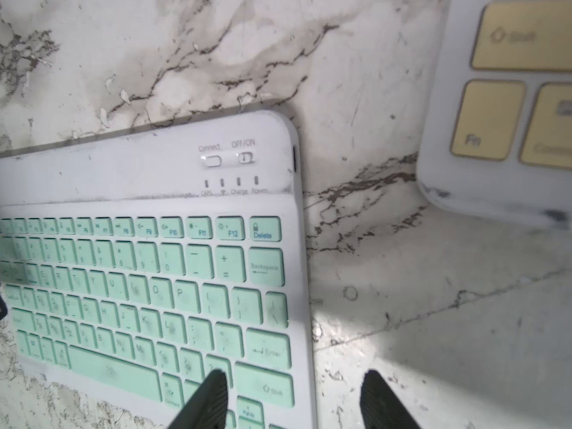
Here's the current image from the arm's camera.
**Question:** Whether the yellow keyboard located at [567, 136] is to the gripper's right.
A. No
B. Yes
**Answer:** B

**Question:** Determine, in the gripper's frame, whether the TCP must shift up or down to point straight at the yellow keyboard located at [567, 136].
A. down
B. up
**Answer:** B

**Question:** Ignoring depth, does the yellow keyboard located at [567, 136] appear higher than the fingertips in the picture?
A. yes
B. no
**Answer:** A

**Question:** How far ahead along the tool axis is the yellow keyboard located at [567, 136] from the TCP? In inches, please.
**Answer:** 0.6 in.

